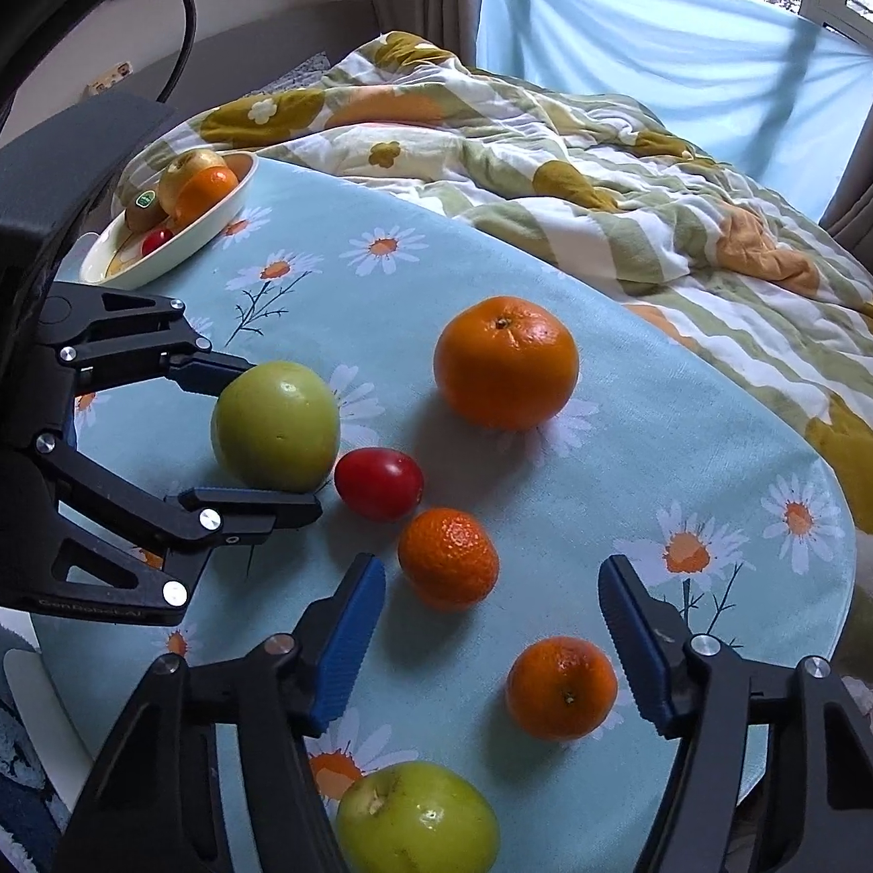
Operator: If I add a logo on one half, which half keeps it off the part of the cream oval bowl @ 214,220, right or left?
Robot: Right
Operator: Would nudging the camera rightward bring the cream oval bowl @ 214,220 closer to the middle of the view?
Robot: No
